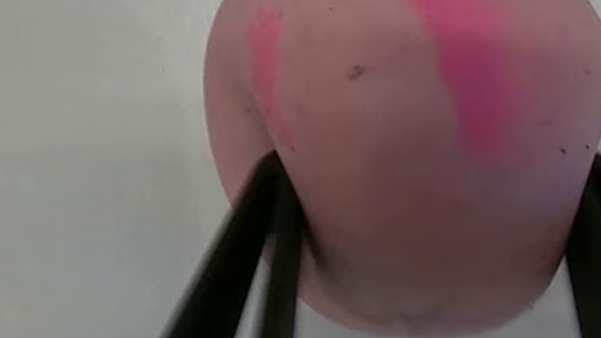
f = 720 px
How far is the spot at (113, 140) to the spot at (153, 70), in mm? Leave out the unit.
17
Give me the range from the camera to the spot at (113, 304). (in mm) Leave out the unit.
155
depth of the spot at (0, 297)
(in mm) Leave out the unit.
159
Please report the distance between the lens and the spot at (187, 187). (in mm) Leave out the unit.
152
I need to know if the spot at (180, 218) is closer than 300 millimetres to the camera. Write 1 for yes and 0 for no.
1
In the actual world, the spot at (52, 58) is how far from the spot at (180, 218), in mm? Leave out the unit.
43
